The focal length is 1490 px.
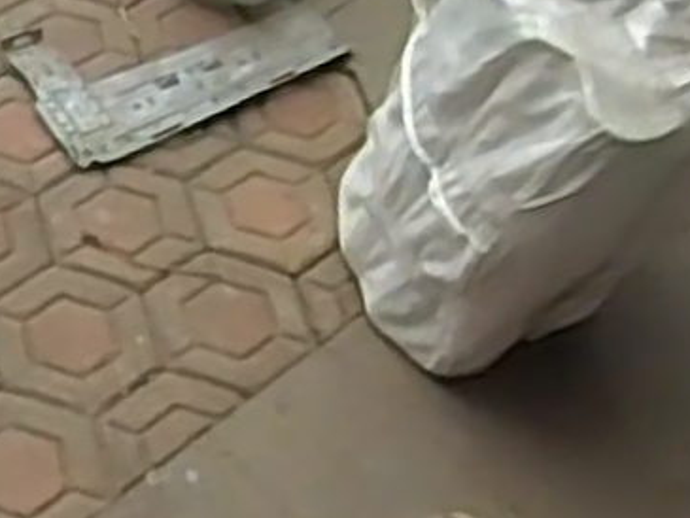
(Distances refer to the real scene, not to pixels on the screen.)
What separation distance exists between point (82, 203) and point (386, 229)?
407mm

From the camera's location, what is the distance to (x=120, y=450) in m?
1.720

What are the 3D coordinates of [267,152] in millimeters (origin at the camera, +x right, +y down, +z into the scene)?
(-108, -149, 2095)

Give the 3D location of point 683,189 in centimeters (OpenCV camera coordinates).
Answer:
(33.7, -7.2, 159.7)

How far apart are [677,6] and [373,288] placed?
0.547 metres

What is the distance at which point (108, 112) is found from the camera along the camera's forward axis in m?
2.052

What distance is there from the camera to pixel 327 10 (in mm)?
2280

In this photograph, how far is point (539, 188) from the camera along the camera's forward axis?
1.561 m

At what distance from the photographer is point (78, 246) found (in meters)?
1.900

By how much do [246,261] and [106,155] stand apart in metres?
0.249

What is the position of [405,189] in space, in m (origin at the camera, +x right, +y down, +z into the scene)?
(0.069, -0.082, 1.796)

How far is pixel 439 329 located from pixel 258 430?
0.816ft

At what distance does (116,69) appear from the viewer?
2114 mm

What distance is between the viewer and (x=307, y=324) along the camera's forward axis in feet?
6.255

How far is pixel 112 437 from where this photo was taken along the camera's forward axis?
68.02 inches

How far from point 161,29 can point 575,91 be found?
35.08 inches

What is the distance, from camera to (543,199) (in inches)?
61.69

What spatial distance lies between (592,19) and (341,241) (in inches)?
21.46
